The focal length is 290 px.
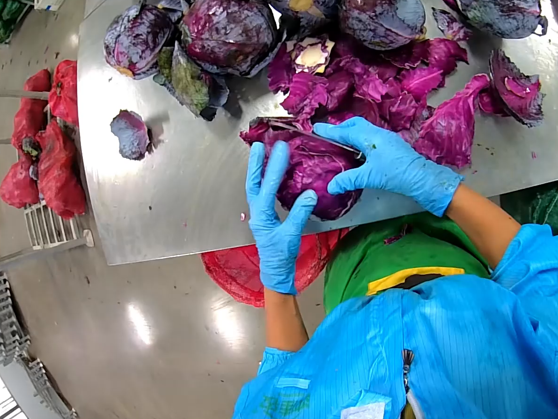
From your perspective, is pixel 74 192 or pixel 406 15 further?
pixel 74 192

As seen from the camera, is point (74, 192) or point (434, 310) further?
point (74, 192)

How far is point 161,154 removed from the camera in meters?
0.555

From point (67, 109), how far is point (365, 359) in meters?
1.582

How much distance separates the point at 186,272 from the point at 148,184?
1.097 m

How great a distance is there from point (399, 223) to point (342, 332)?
0.294 m

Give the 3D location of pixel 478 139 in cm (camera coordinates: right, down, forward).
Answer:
(31.4, -11.1, 36.6)

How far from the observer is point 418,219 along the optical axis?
46.0cm

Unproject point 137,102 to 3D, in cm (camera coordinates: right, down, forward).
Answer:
(-32.0, -23.5, 55.6)

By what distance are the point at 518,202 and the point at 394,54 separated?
3.202ft

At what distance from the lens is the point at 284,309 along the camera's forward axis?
371 mm

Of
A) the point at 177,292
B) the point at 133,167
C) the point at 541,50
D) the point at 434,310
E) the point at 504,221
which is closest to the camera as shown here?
the point at 434,310

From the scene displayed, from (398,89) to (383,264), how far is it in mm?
267

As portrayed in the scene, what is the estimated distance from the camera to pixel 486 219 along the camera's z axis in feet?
0.883

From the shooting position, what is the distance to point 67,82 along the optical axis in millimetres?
1006

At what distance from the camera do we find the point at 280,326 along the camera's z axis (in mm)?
373

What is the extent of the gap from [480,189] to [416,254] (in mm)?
154

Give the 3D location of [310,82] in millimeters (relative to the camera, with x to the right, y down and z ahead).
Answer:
(47, -196, 416)

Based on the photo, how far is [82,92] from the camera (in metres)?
0.618

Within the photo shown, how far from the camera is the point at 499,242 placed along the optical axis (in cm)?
26.1

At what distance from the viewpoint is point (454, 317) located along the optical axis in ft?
0.642

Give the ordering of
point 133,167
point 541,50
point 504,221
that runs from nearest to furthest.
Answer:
1. point 504,221
2. point 541,50
3. point 133,167

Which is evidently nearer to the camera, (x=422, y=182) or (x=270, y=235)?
(x=422, y=182)
